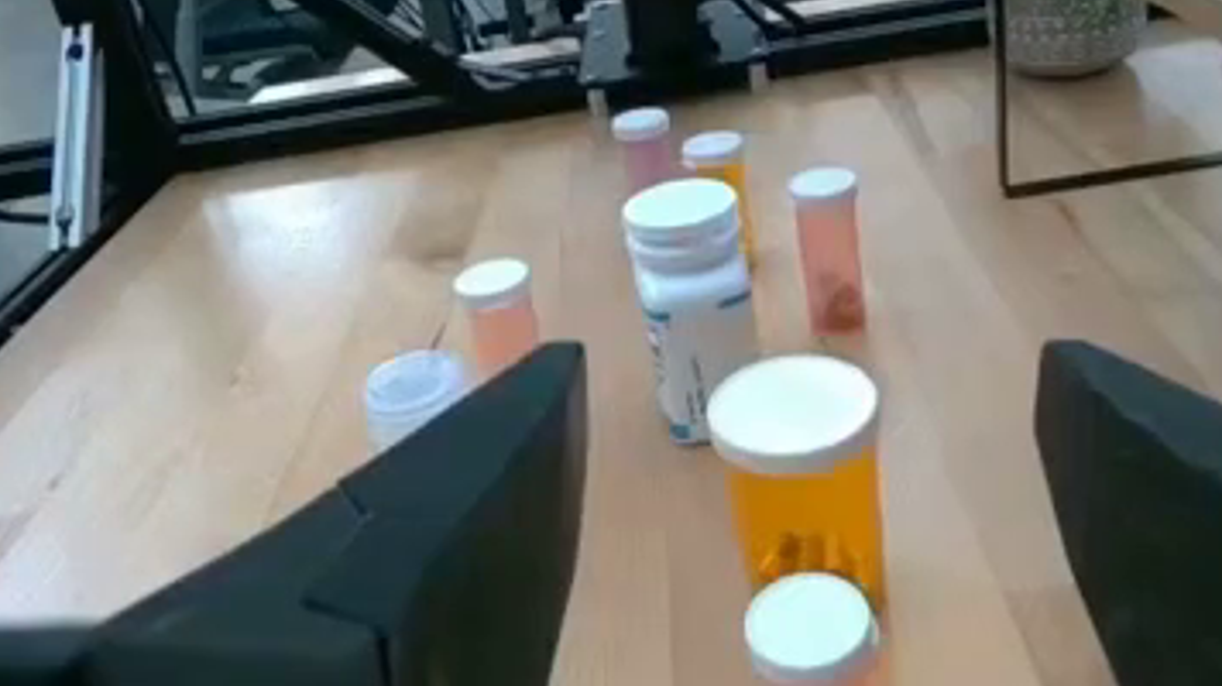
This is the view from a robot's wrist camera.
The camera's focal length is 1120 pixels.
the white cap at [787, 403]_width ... 4.3 cm
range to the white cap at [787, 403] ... 29.3 cm
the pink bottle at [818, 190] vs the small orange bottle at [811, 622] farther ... the pink bottle
